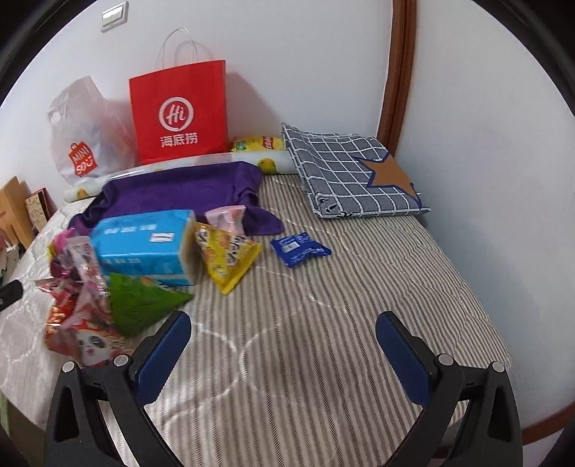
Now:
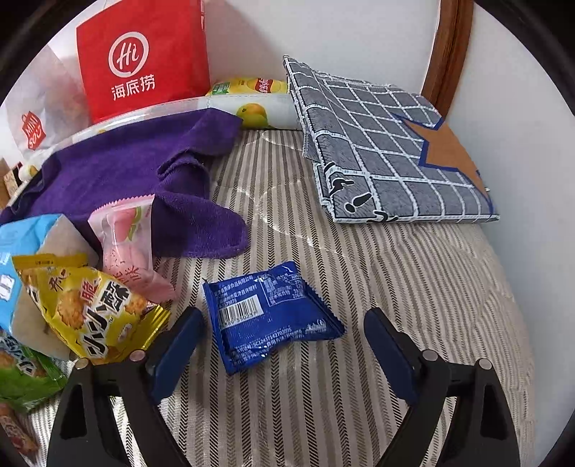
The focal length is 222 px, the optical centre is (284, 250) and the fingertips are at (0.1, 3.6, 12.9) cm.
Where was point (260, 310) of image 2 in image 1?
[298, 245]
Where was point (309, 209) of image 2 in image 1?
[308, 215]
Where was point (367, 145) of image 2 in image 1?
[335, 180]
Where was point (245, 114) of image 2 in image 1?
[262, 165]
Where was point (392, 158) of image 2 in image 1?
[349, 186]
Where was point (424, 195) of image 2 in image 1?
[367, 202]
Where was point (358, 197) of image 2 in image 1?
[331, 205]
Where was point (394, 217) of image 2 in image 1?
[350, 214]
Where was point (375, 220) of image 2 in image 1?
[340, 215]
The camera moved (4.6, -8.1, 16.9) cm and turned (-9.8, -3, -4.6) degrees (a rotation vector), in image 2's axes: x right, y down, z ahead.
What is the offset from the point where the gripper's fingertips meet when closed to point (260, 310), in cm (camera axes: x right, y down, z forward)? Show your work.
Same point in image 1: (298, 245)
Lens distortion: small
Without the rotation = (298, 245) rotated by (9.8, 3, 4.6) degrees = (312, 208)
Parallax in y = 208 - 310 = -102 px
Pixels from centre = 208 - 250 = -42 px
Depth = (focal length * move down - pixels from centre * move ahead) / parallax = (222 * (-8.1) - (-42) * 16.9) / (-102) = (-1798.2 - (-709.8)) / (-102) = -1088.4 / (-102) = 10.7 cm
Right of the camera = (x - centre x) * depth / focal length = (260 - 284) * 10.7 / 222 = -1.2 cm
Down from the camera = (y - centre y) * depth / focal length = (310 - 250) * 10.7 / 222 = 2.9 cm
From the fingertips = (right, down, depth) - fingertips = (-1.2, 2.9, 10.7) - (0.1, 3.6, 12.9) = (-1.3, -0.7, -2.2) cm
Would the fingertips close on that exact spot? maybe
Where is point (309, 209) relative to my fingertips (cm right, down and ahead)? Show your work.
Same point in image 1: (308, 215)
Lens distortion: small
Without the rotation = (308, 215) rotated by (9.8, 3, 4.6) degrees = (326, 177)
Parallax in y = 177 - 209 = -32 px
Pixels from centre = 177 - 250 = -73 px
Depth = (focal length * move down - pixels from centre * move ahead) / parallax = (222 * (-8.1) - (-73) * 16.9) / (-32) = (-1798.2 - (-1233.7)) / (-32) = -564.5 / (-32) = 17.6 cm
Right of the camera = (x - centre x) * depth / focal length = (309 - 284) * 17.6 / 222 = 2.0 cm
Down from the camera = (y - centre y) * depth / focal length = (209 - 250) * 17.6 / 222 = -3.3 cm
From the fingertips = (right, down, depth) - fingertips = (2.0, -3.3, 17.6) - (0.1, 3.6, 12.9) = (1.9, -6.9, 4.7) cm
Would the fingertips close on that exact spot? no
